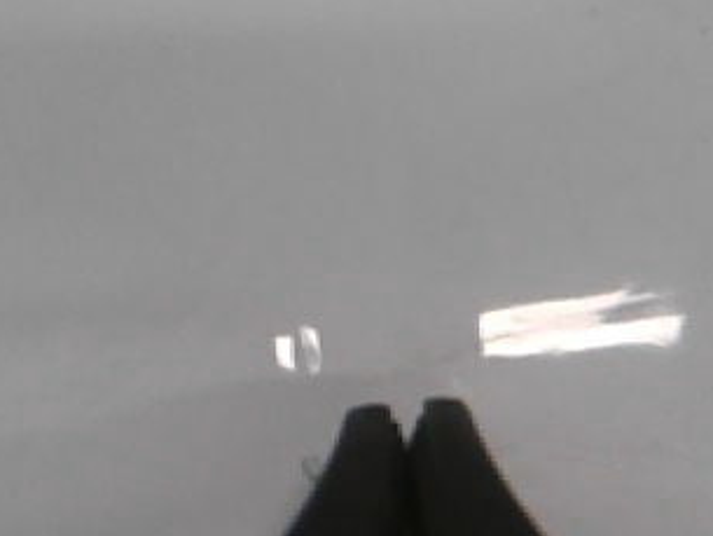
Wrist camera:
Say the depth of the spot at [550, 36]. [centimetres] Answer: About 14.8 centimetres
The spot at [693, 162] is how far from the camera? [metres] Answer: About 0.149 metres
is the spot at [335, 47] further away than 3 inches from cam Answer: Yes
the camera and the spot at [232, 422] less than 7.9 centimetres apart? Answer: No
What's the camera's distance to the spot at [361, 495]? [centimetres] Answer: About 9.4 centimetres
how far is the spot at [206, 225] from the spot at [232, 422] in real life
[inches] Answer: About 1.0 inches
